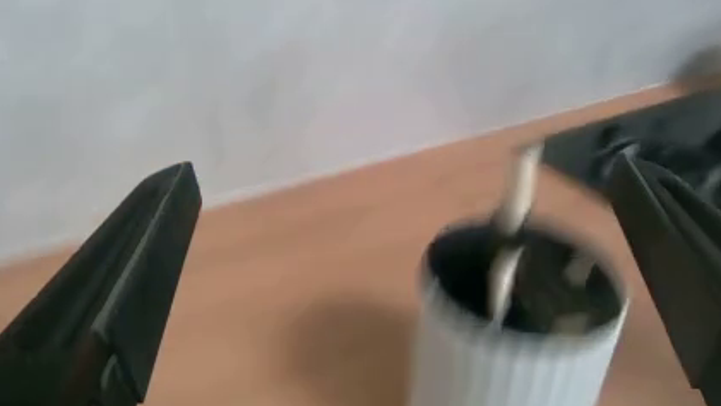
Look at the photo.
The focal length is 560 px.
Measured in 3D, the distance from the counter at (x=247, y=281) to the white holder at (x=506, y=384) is 38 centimeters.
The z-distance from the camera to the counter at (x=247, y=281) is 66 centimeters.
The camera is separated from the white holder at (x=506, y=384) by 35 centimeters.
